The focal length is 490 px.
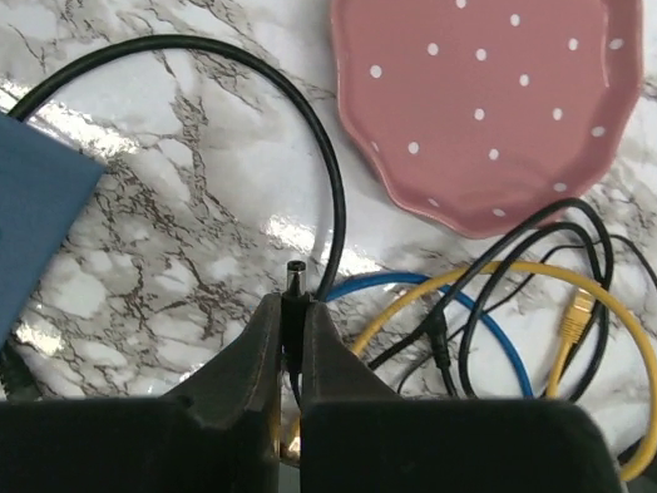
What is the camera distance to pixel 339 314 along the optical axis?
275mm

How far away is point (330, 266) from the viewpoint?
26.0 cm

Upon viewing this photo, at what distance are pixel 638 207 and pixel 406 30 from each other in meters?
0.210

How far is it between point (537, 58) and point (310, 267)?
17.7 centimetres

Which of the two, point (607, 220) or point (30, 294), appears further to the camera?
point (607, 220)

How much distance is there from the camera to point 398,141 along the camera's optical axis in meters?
0.261

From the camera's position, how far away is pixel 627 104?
29.4 cm

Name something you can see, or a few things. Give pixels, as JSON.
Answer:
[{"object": "black cable", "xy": [240, 54]}, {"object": "small black barrel plug", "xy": [292, 275]}]

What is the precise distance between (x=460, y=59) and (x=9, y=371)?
0.270m

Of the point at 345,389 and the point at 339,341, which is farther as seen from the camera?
the point at 339,341

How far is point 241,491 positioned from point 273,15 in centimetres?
22.5

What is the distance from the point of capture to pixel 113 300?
23.6 cm

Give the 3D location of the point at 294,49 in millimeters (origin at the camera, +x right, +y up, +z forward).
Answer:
(-17, 98, 246)

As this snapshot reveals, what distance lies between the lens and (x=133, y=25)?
8.71 inches

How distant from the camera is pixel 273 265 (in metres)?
0.259

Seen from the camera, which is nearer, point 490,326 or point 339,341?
point 339,341

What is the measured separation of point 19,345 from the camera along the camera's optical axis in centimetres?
22.5

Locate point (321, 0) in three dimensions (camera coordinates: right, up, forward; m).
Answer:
(-0.004, 0.123, 0.246)
